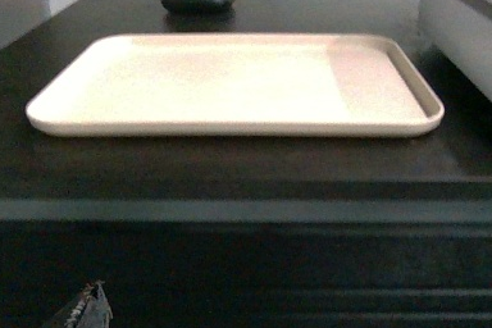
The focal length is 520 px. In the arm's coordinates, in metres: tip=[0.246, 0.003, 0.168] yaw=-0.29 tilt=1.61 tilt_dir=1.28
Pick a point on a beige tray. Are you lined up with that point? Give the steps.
Beige tray: pixel (135, 85)
Where the gripper would land if lowered straight down: below the image
Error right in the image ≈ -0.126 m
Error up in the image ≈ 0.377 m
Image right, in the arm's axes = (cos(yaw), sin(yaw)) = (cos(-0.29), sin(-0.29)) = (0.958, -0.286)
Image up, in the arm's axes = (-sin(yaw), cos(yaw)) = (0.286, 0.958)
Move = error right × image right + error up × image up = -0.126 × (0.958, -0.286) + 0.377 × (0.286, 0.958) = (-0.013, 0.397) m
Target = tip + move = (0.246, 0.003) + (-0.013, 0.397) = (0.233, 0.400) m
Distance to move = √((-0.013)² + 0.397²) = 0.397 m
Lined up (within 0.02 m)? 0.397 ≥ 0.02, so no
